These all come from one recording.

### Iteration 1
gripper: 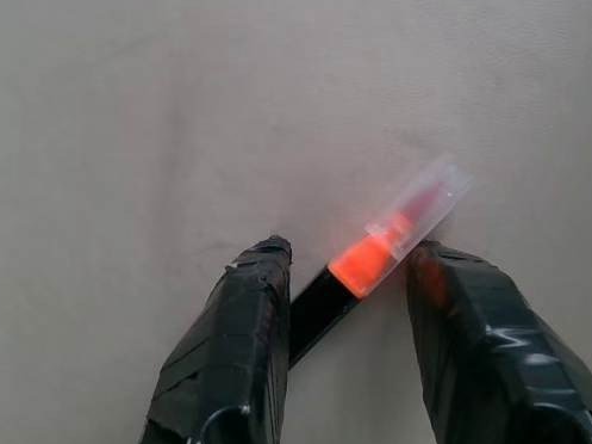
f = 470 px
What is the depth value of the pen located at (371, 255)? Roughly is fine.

4 in from the camera.

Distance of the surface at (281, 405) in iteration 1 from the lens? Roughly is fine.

That's 3 in.

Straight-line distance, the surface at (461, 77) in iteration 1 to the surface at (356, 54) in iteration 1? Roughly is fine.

Somewhere around 1 in.


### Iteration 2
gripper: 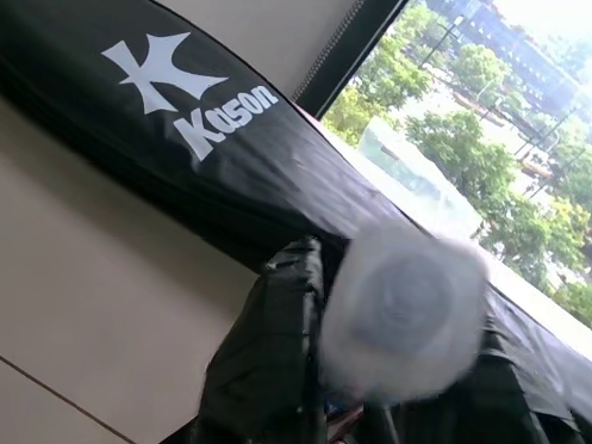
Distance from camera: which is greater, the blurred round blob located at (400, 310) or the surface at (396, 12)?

The surface at (396, 12) is more distant.

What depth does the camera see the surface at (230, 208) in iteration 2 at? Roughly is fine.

Roughly 11 in.

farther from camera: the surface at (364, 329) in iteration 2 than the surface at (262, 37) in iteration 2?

No

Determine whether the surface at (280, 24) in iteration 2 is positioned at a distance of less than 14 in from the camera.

No

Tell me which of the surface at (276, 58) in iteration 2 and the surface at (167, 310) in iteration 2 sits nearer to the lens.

The surface at (167, 310) in iteration 2 is the nearer one.

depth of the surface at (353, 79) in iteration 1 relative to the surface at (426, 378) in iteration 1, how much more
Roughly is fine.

1 in more distance.

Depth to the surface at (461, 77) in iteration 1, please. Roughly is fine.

Looks like 4 in.

